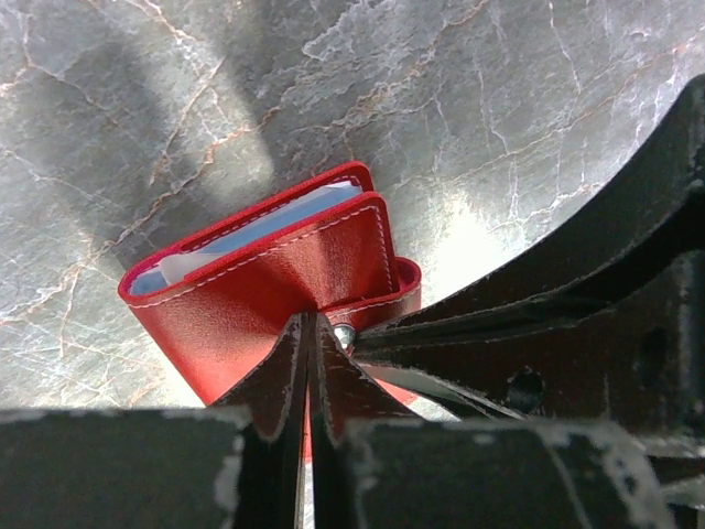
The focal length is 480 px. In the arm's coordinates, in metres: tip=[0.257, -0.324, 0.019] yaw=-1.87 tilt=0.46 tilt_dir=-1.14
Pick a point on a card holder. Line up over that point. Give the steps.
Card holder: pixel (318, 263)
Spot straight below the gripper: (292, 297)
Offset right in the picture ~ 0.003 m
Offset up in the picture ~ 0.022 m
Picture right, in the arm's axes = (cos(yaw), sin(yaw)) = (cos(-1.87), sin(-1.87)) = (-0.295, -0.956)
Picture up, in the arm's axes = (-sin(yaw), cos(yaw)) = (0.956, -0.295)
Move = offset right * picture right + offset up * picture up = 0.003 * (-0.295, -0.956) + 0.022 * (0.956, -0.295) = (0.020, -0.009) m
New position = tip + move = (0.257, -0.324) + (0.020, -0.009) = (0.277, -0.333) m
Length of the move = sqrt(0.020**2 + (-0.009)**2) = 0.022 m
Lined up to begin with (within 0.02 m)? 0.022 >= 0.02, so no
